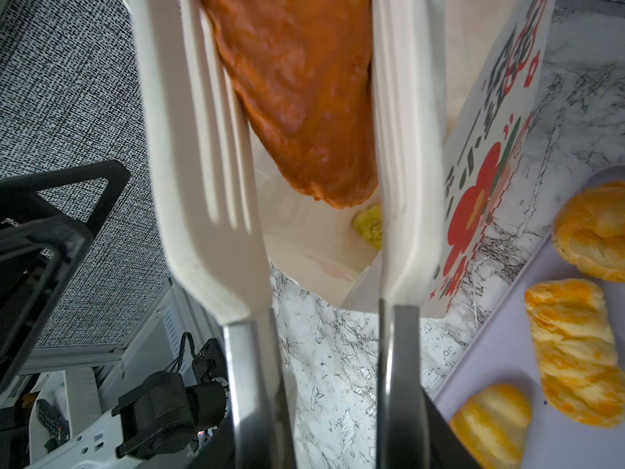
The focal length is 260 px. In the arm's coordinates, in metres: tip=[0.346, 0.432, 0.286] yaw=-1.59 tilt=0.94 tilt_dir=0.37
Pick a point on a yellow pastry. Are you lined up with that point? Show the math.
Yellow pastry: at (619, 233)
Where the gripper would land if it went straight down: (339, 377)
Gap right in the image ≈ 0.166 m
Gap up in the image ≈ 0.094 m
Image right, in the arm's axes = (cos(yaw), sin(yaw)) = (cos(-1.59), sin(-1.59)) = (-0.019, -1.000)
Image up, in the arm's axes = (-sin(yaw), cos(yaw)) = (1.000, -0.019)
Move = gap right · image right + gap up · image up = 0.166 · (-0.019, -1.000) + 0.094 · (1.000, -0.019) = (0.091, -0.168) m
Goal = tip + move = (0.346, 0.432) + (0.091, -0.168) = (0.437, 0.264) m
Length of the move = √(0.091² + (-0.168)²) = 0.191 m
Lined up (within 0.02 m)? 0.191 ≥ 0.02, so no
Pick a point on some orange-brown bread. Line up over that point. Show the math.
Orange-brown bread: at (293, 47)
Where the gripper would land if it went straight down: (339, 377)
Gap right in the image ≈ 0.015 m (measured in the arm's xy plane; from this camera angle, the point appears left of the landing spot)
Gap up in the image ≈ 0.080 m
Image right, in the arm's axes = (cos(yaw), sin(yaw)) = (cos(-1.59), sin(-1.59)) = (-0.019, -1.000)
Image up, in the arm's axes = (-sin(yaw), cos(yaw)) = (1.000, -0.019)
Move = gap right · image right + gap up · image up = 0.015 · (-0.019, -1.000) + 0.080 · (1.000, -0.019) = (0.080, -0.017) m
Goal = tip + move = (0.346, 0.432) + (0.080, -0.017) = (0.426, 0.415) m
Length of the move = √(0.080² + (-0.017)²) = 0.082 m
Lined up before moving (within 0.02 m)? 0.082 ≥ 0.02, so no
